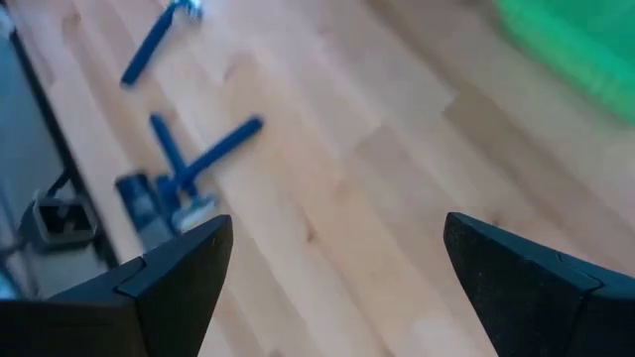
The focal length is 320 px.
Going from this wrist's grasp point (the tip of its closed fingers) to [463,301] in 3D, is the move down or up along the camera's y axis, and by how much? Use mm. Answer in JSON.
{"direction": "down", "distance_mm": 57}

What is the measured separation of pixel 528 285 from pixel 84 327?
8.5 centimetres

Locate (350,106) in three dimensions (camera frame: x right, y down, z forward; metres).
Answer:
(0.025, -0.050, 0.231)

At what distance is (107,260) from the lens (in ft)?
1.04

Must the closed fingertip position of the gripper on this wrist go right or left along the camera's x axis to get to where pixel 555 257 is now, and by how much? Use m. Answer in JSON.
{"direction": "right", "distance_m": 0.044}

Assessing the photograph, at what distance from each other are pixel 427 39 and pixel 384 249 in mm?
142

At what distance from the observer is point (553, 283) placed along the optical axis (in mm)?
66

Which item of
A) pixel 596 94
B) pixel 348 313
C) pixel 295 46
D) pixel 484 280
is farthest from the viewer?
pixel 295 46

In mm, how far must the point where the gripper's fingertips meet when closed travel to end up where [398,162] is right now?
118

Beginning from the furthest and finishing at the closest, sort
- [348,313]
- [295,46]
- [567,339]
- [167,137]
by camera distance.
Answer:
[167,137]
[295,46]
[348,313]
[567,339]

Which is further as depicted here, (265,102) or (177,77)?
(177,77)

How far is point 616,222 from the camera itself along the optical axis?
168 millimetres

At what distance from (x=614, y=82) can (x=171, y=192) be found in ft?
0.96

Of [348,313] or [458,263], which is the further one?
[348,313]

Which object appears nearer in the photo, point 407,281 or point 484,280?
point 484,280

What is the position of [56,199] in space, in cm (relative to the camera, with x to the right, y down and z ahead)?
(-24.4, 2.1, 30.1)

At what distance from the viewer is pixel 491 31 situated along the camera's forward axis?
19.8 centimetres

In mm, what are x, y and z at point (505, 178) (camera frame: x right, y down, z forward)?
(112, 0, 190)

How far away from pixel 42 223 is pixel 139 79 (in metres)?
0.16

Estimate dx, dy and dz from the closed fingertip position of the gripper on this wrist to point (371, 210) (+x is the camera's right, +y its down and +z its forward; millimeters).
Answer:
(28, 4, 110)

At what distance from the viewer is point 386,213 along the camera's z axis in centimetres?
21.5

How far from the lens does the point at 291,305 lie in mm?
237

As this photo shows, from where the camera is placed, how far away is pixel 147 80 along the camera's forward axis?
1.034ft

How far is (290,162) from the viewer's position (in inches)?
9.70

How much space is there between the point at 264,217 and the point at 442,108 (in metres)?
0.15

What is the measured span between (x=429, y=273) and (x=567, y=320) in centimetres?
14.4

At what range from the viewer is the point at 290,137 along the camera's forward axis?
248 millimetres
